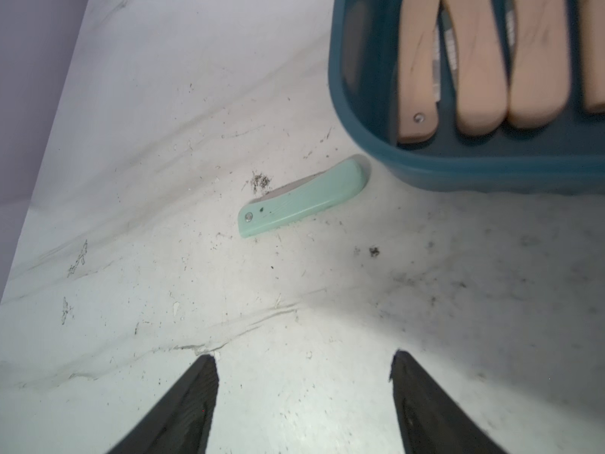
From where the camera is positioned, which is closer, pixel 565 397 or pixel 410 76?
pixel 565 397

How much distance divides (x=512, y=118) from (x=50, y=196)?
1.647 feet

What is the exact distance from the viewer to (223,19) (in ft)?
0.827

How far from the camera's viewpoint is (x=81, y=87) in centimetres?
36.0

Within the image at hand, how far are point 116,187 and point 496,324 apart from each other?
0.350m

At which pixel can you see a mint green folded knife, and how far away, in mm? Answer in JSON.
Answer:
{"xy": [304, 198], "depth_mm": 171}

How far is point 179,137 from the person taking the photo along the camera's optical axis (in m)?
0.250

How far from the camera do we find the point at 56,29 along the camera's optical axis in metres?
0.392

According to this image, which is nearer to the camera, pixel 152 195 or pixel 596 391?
pixel 596 391

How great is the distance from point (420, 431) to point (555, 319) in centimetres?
9.0

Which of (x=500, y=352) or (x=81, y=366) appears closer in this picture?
(x=500, y=352)

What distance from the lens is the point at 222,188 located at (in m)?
0.214

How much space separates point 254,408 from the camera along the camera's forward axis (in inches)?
6.70

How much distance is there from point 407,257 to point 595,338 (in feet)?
0.262

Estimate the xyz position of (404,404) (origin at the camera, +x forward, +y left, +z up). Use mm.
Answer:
(86, -34, -55)

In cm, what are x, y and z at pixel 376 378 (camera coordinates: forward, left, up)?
(14.3, -4.1, -7.8)

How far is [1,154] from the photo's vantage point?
1.170 ft

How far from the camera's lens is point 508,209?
131 mm
